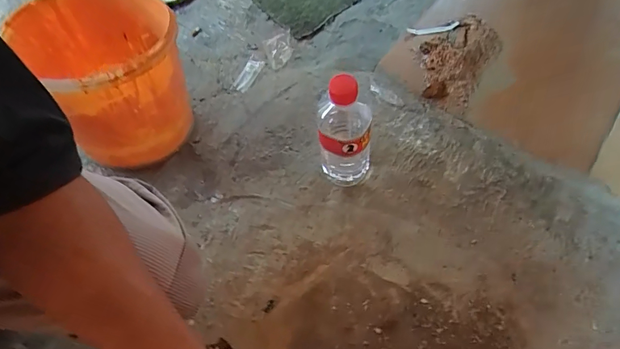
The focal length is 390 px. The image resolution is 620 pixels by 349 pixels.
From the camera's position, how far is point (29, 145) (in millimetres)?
273

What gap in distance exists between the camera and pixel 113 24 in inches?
24.92

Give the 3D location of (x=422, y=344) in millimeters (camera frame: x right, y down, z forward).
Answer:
(135, 204, 460)

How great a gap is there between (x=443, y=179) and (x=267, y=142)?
0.907 ft

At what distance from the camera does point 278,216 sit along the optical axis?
564mm

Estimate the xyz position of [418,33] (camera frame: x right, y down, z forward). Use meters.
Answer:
(0.222, -0.289, 0.792)

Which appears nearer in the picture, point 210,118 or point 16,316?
point 16,316

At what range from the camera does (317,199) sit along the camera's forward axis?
56.5 centimetres

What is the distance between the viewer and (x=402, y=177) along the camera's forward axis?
1.864 ft

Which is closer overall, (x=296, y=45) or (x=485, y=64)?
(x=485, y=64)

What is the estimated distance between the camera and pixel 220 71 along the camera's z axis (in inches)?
31.01

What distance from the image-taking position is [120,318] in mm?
271

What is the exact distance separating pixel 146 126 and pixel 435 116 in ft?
1.494

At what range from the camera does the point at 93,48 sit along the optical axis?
64.9 centimetres

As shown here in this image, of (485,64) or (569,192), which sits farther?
(485,64)

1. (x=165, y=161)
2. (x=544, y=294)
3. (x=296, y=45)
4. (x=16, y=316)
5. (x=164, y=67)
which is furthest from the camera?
(x=296, y=45)

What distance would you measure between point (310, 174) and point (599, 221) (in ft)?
1.368

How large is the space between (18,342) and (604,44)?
100.4cm

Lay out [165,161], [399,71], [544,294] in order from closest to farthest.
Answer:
[544,294]
[165,161]
[399,71]

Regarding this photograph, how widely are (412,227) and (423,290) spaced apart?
0.280ft

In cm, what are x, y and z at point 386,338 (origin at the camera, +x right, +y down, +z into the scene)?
(9.4, 20.0, 47.1)

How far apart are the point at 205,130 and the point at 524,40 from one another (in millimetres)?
595

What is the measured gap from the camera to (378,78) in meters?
0.731
